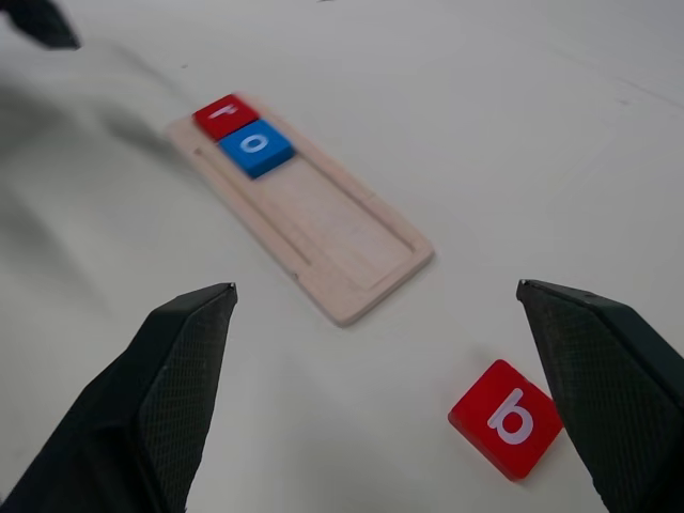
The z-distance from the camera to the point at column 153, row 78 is 29.0 centimetres.
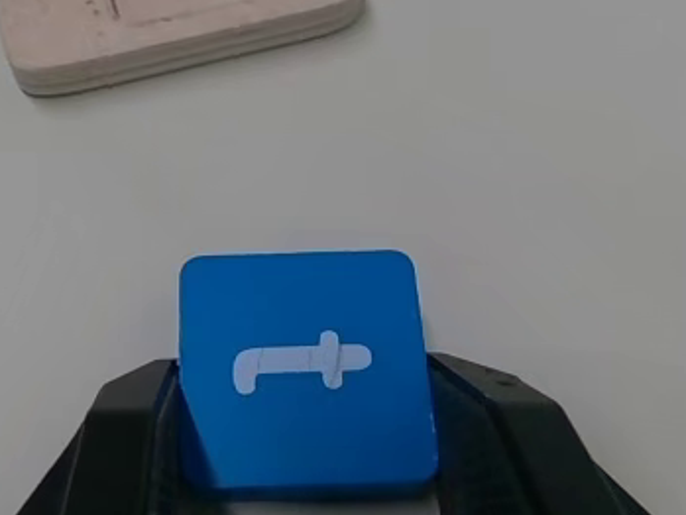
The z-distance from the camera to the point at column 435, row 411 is 9.5 centimetres.
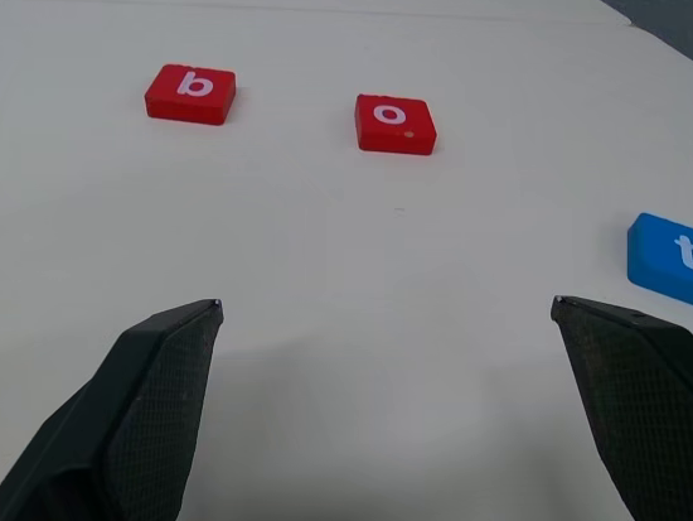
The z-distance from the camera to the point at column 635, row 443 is 7.6 centimetres.
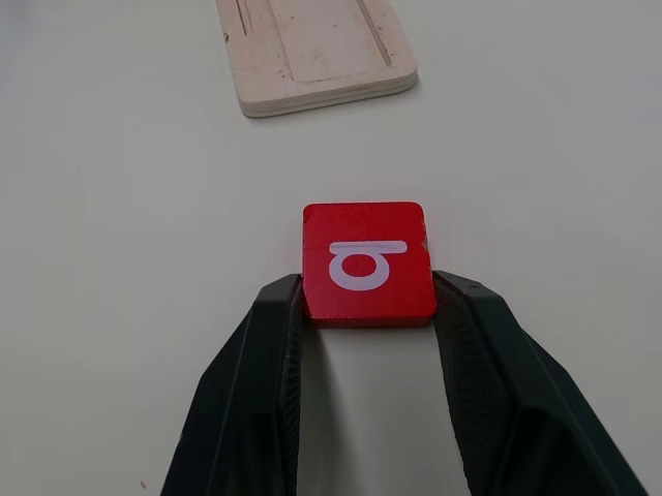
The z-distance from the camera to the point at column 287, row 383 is 6.7 centimetres.
